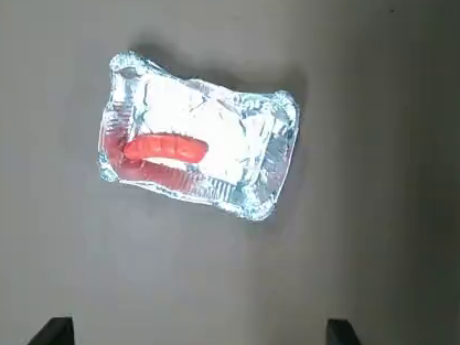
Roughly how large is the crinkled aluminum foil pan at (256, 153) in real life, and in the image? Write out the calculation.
Actual size ≈ 22.9 cm
Edges: (102, 113), (290, 161)
Size in the image = √((290 − 102)² + (161 − 113)²) = 194 px
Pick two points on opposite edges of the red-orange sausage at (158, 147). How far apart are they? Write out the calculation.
Actual size ≈ 10.3 cm
Edges: (125, 145), (207, 150)
Size in the image = √((207 − 125)² + (150 − 145)²) = 82 px
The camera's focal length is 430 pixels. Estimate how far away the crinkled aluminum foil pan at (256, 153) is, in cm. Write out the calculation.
Distance from the camera = focal length × actual size ÷ size in the image = 430 × 22.9 ÷ 194 = 50.8 cm
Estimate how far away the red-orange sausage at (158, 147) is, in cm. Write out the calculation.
Distance from the camera = focal length × actual size ÷ size in the image = 430 × 10.3 ÷ 82 = 54.0 cm
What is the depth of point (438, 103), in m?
0.521
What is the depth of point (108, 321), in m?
0.615
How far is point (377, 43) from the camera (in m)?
0.507
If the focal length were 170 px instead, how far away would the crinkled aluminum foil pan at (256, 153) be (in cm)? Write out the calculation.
Distance from the camera = focal length × actual size ÷ size in the image = 170 × 22.9 ÷ 194 = 20.1 cm
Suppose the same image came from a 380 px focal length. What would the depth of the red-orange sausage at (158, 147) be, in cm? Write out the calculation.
Distance from the camera = focal length × actual size ÷ size in the image = 380 × 10.3 ÷ 82 = 47.7 cm
